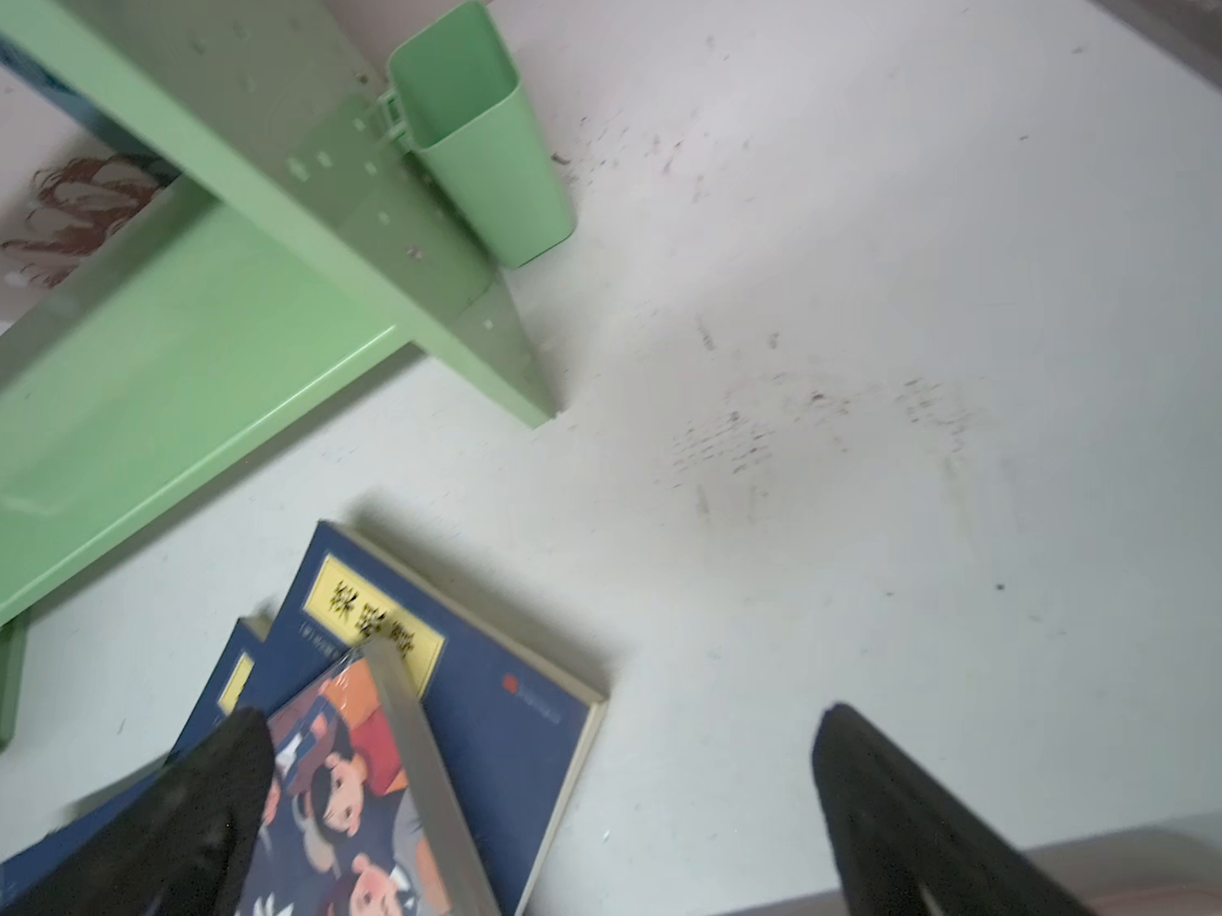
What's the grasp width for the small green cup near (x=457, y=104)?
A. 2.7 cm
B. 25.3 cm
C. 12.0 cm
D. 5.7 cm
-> D. 5.7 cm
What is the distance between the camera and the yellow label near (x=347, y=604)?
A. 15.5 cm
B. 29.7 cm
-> B. 29.7 cm
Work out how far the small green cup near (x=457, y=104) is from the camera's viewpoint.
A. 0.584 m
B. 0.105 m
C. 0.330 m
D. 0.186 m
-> C. 0.330 m
